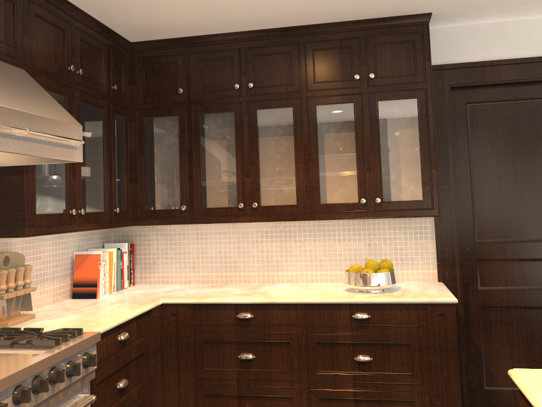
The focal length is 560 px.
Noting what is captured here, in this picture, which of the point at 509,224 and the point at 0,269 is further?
the point at 509,224

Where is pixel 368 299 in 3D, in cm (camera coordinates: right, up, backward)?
(54, -53, -318)

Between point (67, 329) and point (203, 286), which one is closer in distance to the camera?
point (67, 329)

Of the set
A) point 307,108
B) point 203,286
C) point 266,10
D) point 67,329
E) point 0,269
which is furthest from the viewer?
point 203,286

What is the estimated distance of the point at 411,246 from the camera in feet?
12.3

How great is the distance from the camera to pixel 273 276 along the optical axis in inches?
154

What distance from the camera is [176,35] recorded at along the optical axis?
3.64 meters

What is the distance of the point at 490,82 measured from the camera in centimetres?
365

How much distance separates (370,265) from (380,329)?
0.39 meters

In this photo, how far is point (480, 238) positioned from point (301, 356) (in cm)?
145

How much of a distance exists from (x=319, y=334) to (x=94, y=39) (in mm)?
2176

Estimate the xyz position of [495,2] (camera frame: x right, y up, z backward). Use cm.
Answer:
(132, 119, -327)

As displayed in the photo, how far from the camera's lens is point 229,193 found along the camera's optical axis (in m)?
3.66

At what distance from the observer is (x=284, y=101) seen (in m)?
3.59

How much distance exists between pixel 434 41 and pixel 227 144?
1.54 meters

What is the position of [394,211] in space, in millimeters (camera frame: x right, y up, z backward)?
(759, -47, -3469)

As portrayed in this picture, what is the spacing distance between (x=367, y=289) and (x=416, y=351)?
0.42m

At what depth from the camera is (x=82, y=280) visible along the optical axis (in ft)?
11.5

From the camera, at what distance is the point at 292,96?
11.7ft

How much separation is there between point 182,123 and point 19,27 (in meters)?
1.33

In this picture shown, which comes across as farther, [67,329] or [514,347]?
[514,347]

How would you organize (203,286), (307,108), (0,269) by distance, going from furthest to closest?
(203,286) > (307,108) > (0,269)

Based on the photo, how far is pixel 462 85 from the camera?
3681mm
